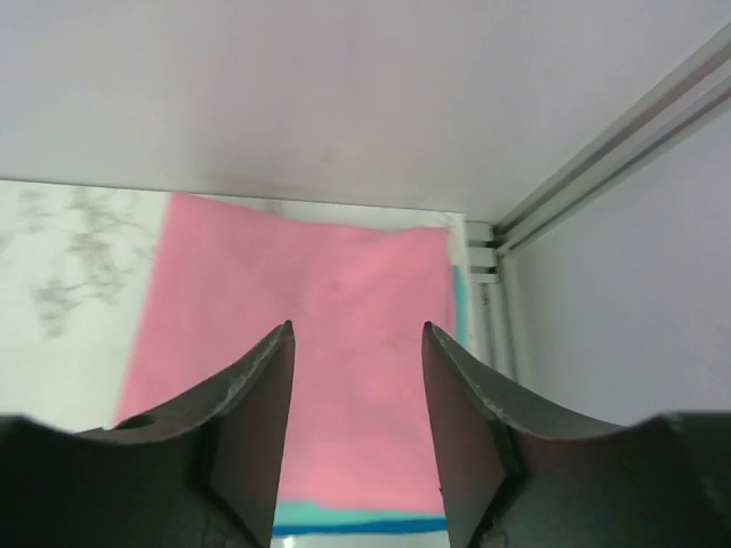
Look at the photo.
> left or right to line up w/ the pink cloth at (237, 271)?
left
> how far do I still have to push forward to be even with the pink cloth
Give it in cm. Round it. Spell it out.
fifteen centimetres
